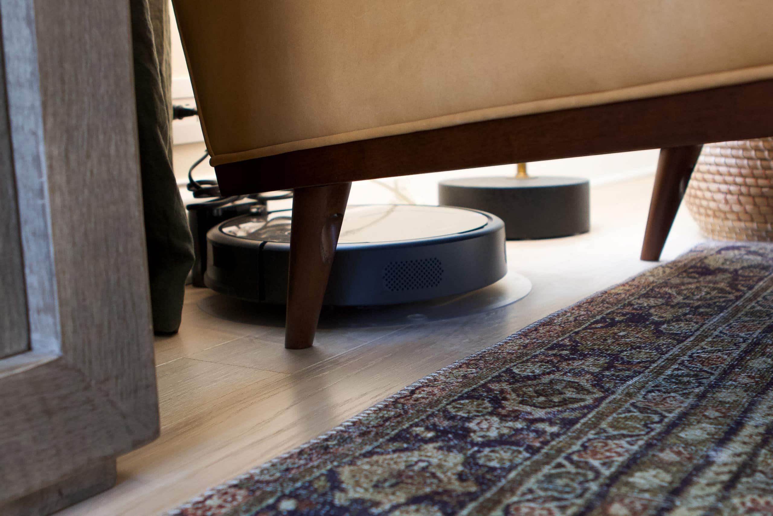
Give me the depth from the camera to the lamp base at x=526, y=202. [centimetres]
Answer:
171.3 centimetres
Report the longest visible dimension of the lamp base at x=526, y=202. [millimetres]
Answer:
240 millimetres
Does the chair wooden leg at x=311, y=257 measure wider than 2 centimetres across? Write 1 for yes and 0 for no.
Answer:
1
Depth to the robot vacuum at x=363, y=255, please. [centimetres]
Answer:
120.8 centimetres
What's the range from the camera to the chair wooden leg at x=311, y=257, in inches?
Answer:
43.0 inches
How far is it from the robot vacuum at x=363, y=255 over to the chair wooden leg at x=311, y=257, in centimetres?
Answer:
12.7 centimetres
